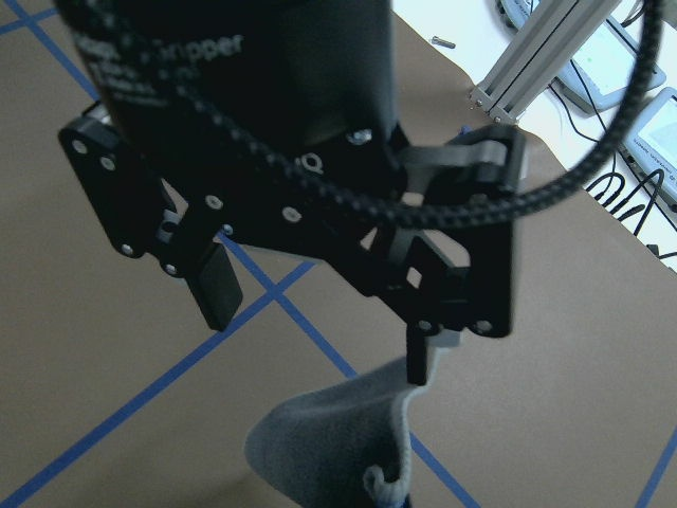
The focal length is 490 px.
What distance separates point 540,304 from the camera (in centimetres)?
54.4

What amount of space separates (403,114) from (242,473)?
439 millimetres

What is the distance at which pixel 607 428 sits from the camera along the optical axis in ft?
1.649

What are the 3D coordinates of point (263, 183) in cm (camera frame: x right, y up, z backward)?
(-2.2, 2.0, -14.0)

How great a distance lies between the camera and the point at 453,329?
0.560 feet

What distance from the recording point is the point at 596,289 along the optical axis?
57.2 cm

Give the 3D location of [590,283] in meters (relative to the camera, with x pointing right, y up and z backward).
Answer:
(0.295, -0.036, -0.574)

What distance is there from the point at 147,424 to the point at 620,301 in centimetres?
52.4

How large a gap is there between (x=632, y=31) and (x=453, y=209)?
1.083 metres

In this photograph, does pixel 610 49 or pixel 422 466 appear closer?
pixel 422 466

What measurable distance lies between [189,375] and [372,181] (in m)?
0.335

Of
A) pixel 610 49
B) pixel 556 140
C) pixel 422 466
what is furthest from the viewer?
pixel 610 49

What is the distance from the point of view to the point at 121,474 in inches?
14.87

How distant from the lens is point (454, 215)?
0.369ft

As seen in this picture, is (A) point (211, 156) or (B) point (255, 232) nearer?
(A) point (211, 156)

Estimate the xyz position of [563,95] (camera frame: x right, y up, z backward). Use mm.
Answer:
(382, 268, -836)

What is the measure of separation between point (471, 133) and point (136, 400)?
14.34 inches

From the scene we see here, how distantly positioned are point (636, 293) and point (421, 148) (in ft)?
1.844

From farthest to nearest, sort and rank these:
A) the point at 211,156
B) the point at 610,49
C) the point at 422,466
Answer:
the point at 610,49
the point at 422,466
the point at 211,156

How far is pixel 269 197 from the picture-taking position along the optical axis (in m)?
0.144

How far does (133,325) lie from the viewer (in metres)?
0.425

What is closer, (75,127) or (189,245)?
(75,127)

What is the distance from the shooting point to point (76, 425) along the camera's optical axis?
38.4 centimetres
